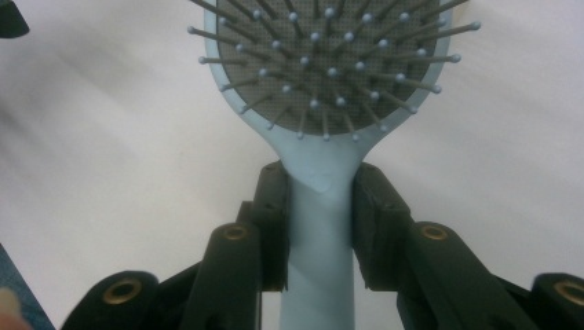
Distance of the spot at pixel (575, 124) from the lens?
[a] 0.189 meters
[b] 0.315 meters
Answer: a
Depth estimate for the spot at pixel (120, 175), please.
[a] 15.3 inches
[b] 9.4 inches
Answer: b
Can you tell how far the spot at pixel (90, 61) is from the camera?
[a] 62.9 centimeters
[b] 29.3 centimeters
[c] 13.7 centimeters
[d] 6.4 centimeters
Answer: b
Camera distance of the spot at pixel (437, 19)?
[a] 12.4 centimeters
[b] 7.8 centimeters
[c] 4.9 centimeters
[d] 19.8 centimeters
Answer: b
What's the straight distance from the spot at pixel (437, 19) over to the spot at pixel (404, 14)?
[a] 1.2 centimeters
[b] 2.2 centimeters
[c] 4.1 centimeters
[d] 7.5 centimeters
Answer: a
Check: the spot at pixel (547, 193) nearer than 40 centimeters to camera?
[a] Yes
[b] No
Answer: a
